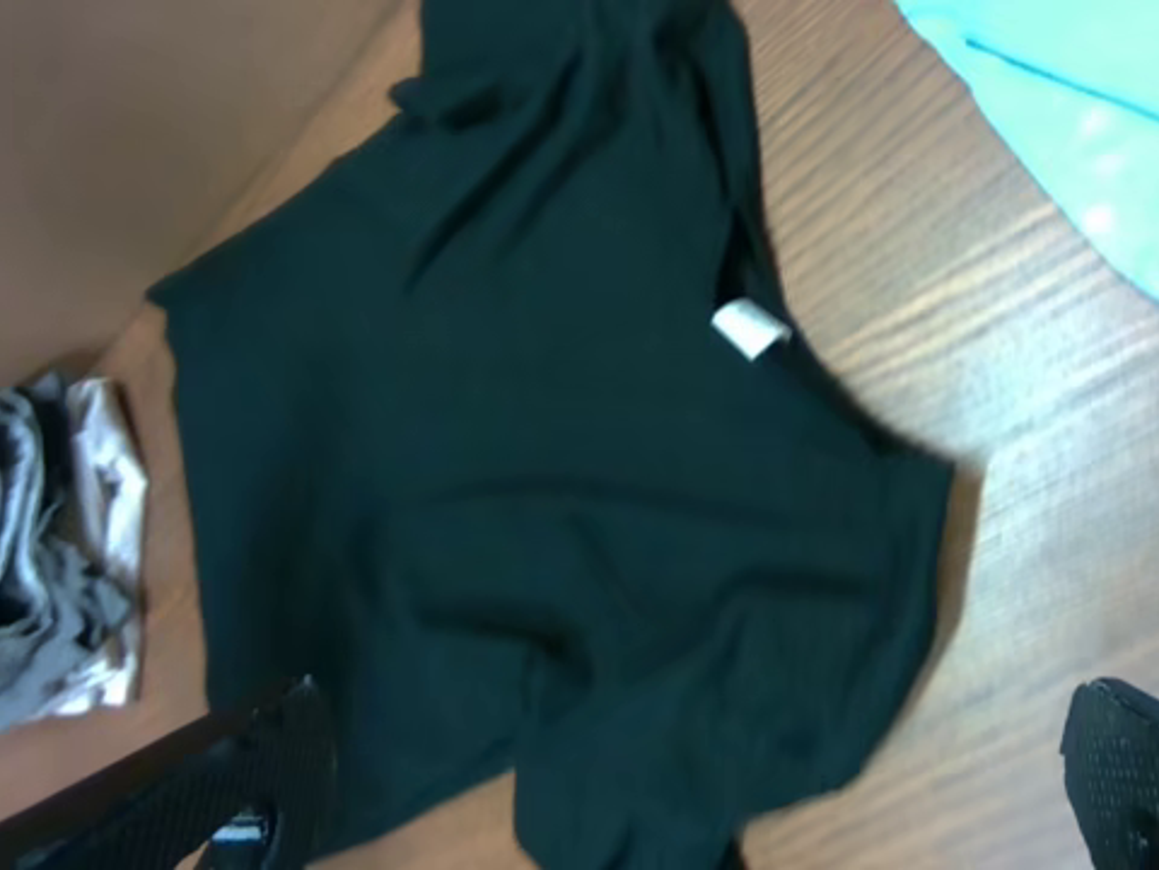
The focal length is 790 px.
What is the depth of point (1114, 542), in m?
0.297
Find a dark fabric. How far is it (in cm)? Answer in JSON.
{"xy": [568, 528], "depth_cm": 42.8}
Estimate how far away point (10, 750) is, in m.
0.775
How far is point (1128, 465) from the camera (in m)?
0.296
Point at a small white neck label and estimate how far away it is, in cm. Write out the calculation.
Position in the image: (740, 317)
Endpoints: (728, 303), (769, 344)
Span in pixels = √((769 − 728)² + (344 − 303)²) = 58 px
True span ≈ 2.7 cm
Distance = focal length × true span / span in pixels = 790 × 2.7 / 58 = 36.8 cm
